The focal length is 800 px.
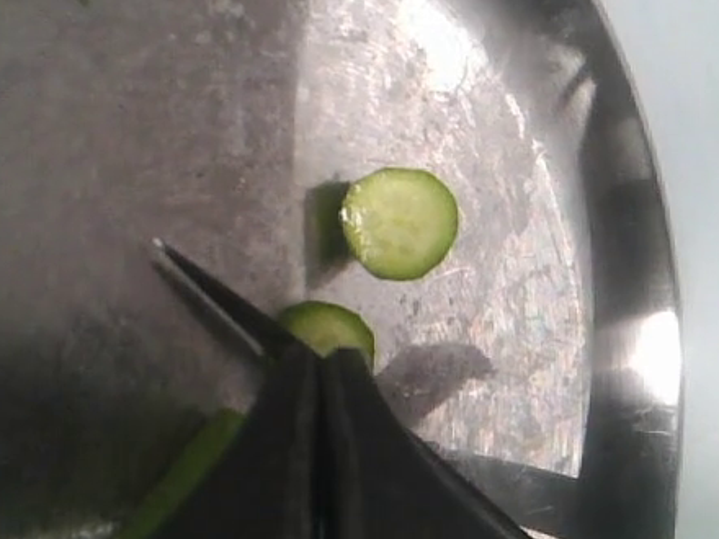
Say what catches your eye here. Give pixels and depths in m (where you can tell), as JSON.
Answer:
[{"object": "vegetable", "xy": [174, 485]}, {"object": "plate", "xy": [35, 53], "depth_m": 0.122}]

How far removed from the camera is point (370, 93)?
0.175 metres

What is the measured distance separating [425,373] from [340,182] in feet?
0.171

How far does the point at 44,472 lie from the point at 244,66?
3.13 inches

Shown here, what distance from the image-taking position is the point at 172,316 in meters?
0.143

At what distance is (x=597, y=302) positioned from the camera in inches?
9.24

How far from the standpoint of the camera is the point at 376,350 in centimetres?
18.0

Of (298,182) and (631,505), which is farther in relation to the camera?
(631,505)

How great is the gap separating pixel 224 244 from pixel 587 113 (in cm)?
11.9

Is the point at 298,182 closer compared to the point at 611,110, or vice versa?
the point at 298,182

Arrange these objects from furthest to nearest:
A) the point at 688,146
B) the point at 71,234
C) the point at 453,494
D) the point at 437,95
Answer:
the point at 688,146 → the point at 437,95 → the point at 71,234 → the point at 453,494

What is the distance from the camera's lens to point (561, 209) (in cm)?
22.6

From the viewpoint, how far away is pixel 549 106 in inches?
8.53

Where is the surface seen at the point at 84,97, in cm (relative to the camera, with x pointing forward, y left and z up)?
(12.8, 4.5, 2.8)

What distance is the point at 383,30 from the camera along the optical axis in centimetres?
17.7

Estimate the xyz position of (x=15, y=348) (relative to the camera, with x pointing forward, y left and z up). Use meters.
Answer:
(0.123, 0.053, -0.012)

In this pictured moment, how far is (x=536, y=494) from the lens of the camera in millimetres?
225

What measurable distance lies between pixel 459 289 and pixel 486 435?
38mm
